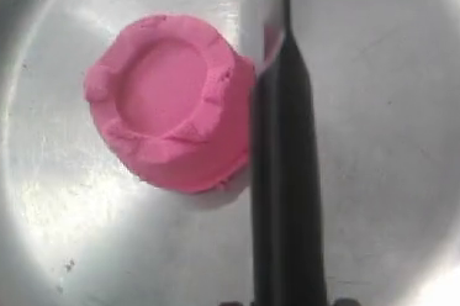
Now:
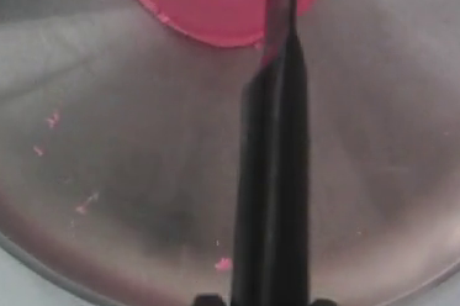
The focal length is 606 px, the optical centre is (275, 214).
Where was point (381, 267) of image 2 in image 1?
out of view
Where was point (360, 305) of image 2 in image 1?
out of view
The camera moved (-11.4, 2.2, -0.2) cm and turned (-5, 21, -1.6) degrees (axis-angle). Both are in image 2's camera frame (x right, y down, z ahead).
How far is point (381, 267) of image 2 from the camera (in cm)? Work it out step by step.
Match in image 1: out of view, so can't triangulate
Estimated depth ≈ 22.4 cm
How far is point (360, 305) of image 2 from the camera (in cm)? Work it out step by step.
Match in image 1: out of view, so can't triangulate
Estimated depth ≈ 21.7 cm
